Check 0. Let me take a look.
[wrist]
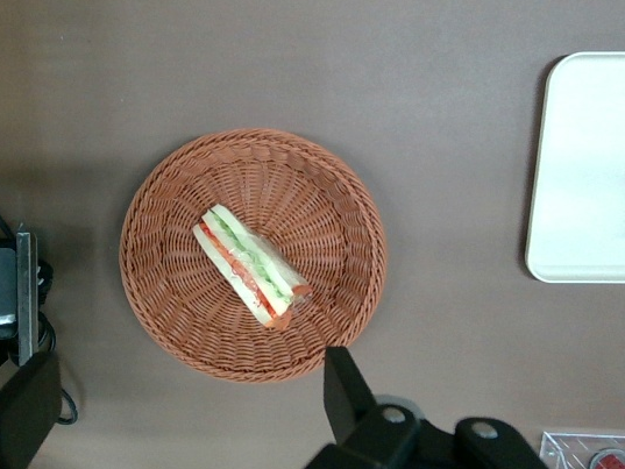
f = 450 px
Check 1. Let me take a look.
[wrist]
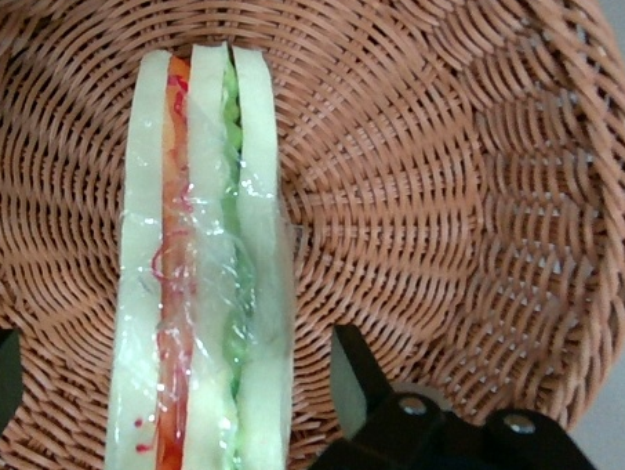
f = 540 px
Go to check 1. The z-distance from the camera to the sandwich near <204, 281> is 149 mm.
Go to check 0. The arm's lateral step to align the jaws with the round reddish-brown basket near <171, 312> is 86 mm to the left.
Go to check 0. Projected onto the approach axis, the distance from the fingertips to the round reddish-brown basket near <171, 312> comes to 357 mm.
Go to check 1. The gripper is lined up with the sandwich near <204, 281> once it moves 0 mm to the left and 22 mm up.
